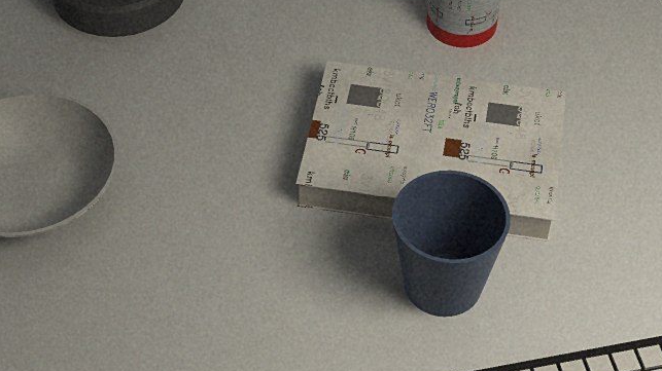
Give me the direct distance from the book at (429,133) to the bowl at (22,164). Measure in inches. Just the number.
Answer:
12.7
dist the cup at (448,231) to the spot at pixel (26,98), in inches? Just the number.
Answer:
14.0
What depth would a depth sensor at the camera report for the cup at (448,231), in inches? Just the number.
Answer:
38.2
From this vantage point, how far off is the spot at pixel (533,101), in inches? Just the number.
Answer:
41.5
